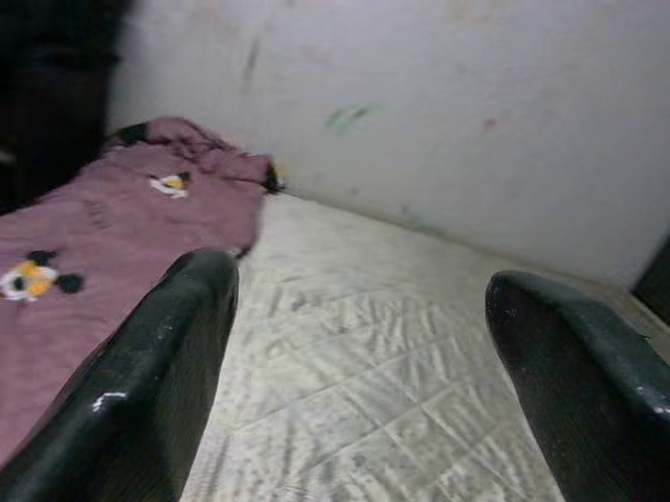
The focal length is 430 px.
<question>which is nearer, the spot at pixel (x=317, y=388) or the spot at pixel (x=215, y=337)</question>
<answer>The spot at pixel (x=215, y=337).</answer>
<question>Is it the spot at pixel (x=67, y=54) or the spot at pixel (x=527, y=398) that's closer to the camera?</question>
<answer>The spot at pixel (x=527, y=398).</answer>
<question>What's the camera depth reading for the spot at pixel (x=465, y=342) (cm)?</question>
<answer>86.8 cm.</answer>
